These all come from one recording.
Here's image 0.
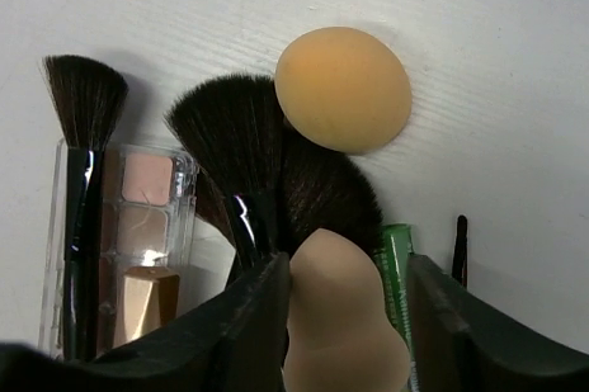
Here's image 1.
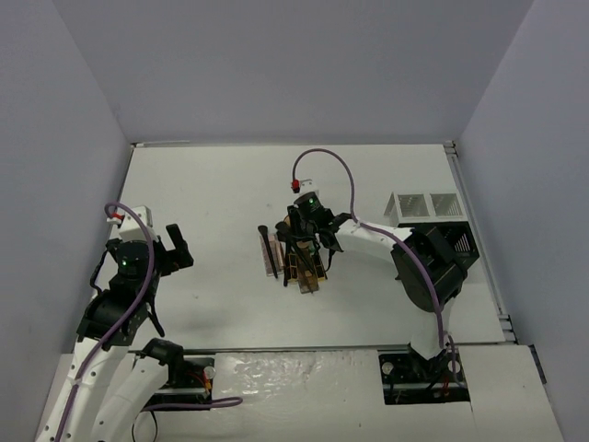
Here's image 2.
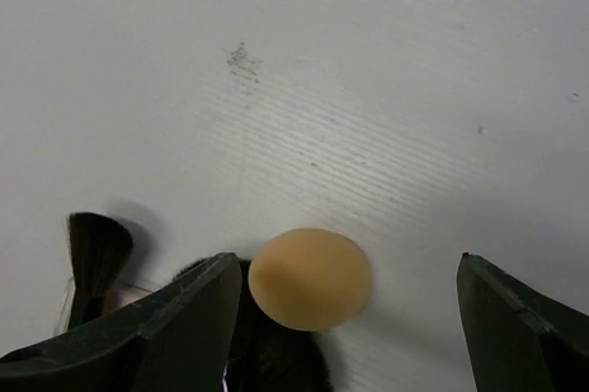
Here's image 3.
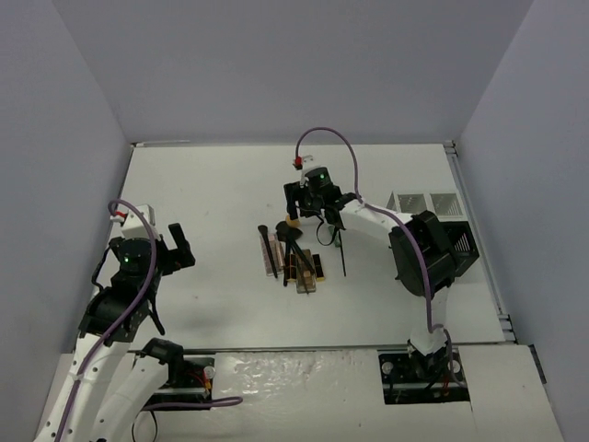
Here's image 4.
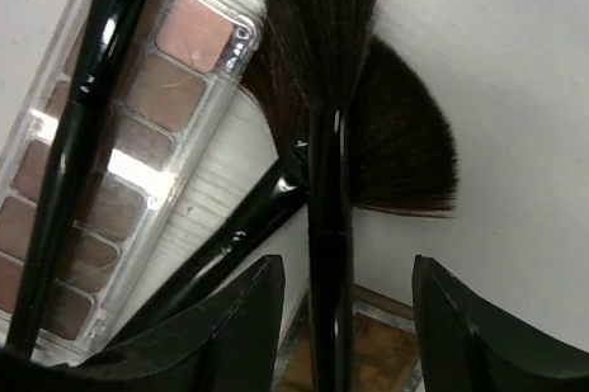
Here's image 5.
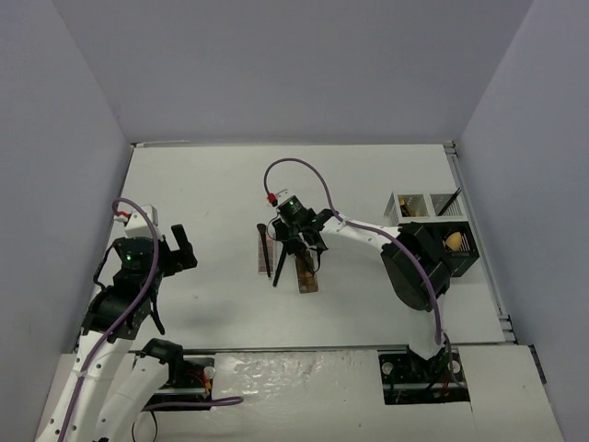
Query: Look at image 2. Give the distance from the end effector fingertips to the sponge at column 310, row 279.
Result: approximately 41 millimeters
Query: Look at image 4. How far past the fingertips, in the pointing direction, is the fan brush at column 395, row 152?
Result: approximately 31 millimeters
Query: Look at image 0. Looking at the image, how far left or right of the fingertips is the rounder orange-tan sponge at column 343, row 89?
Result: 1 millimeter to the left
